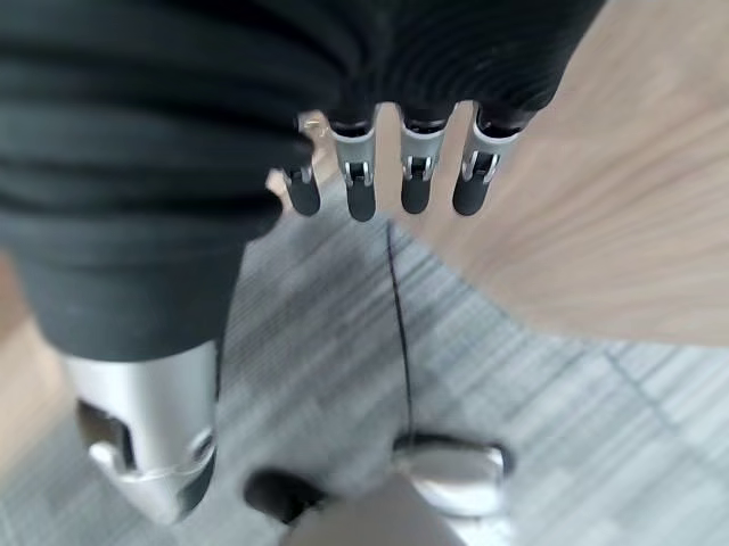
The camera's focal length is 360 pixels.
Q1. distance from camera to the point at (98, 439) in centimeters? Just the number.
A1. 7.5

Q2. Report the depth value at the point at (129, 350). [centimeters] Just the number.
A2. 6.1

Q3. So how far away from us is the point at (567, 211) in this picture in centimeters? Just the number.
A3. 24.6

